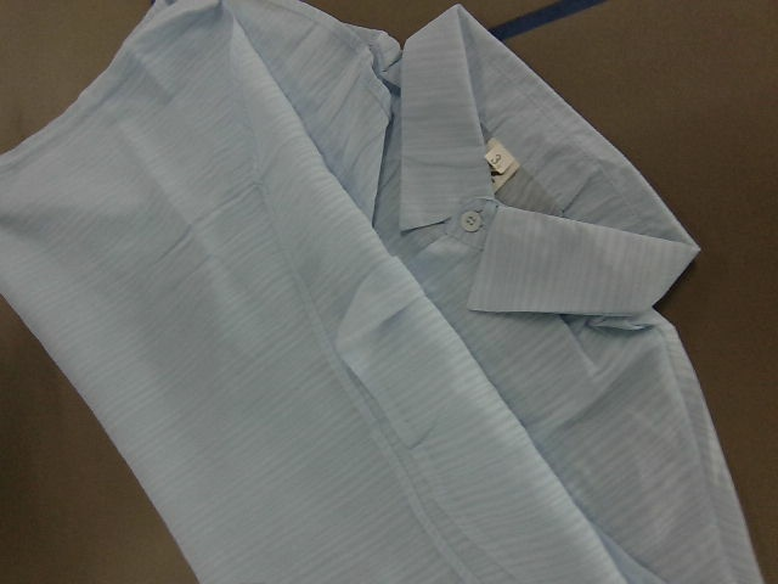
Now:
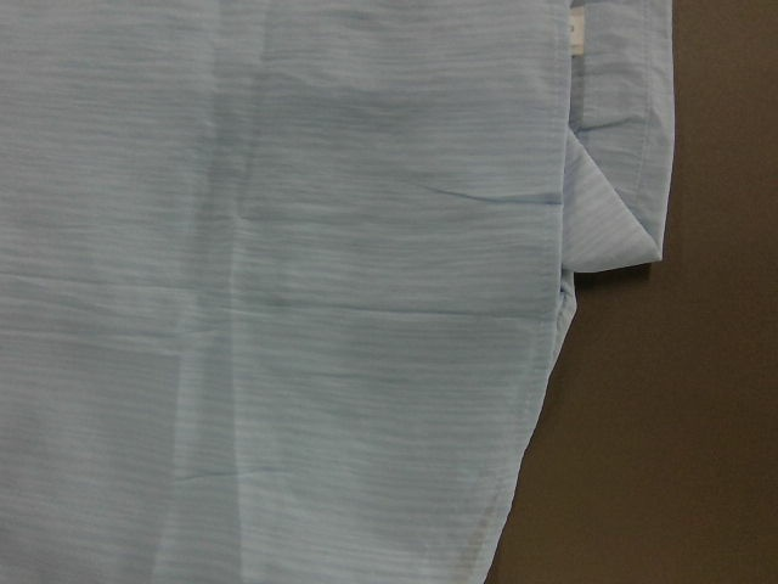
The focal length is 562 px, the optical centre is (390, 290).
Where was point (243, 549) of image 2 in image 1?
out of view
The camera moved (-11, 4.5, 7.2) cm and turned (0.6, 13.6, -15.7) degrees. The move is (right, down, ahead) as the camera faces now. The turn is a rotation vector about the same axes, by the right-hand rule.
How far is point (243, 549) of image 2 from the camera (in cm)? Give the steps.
Match in image 1: out of view, so can't triangulate
Depth by eye ≈ 26.5 cm
